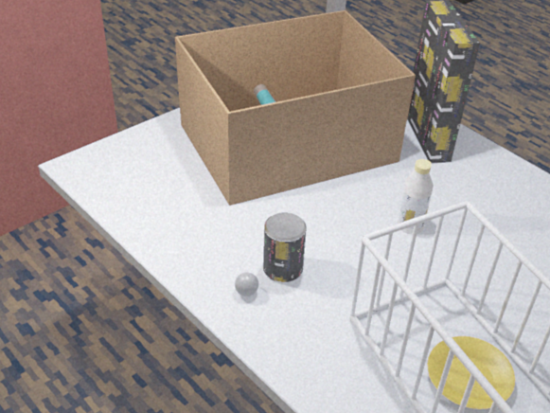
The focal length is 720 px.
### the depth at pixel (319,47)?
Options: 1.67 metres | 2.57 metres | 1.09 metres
1.67 metres

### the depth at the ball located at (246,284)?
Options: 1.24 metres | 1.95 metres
1.24 metres

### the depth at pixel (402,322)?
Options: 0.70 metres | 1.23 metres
1.23 metres

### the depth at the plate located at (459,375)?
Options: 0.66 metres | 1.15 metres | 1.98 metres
1.15 metres

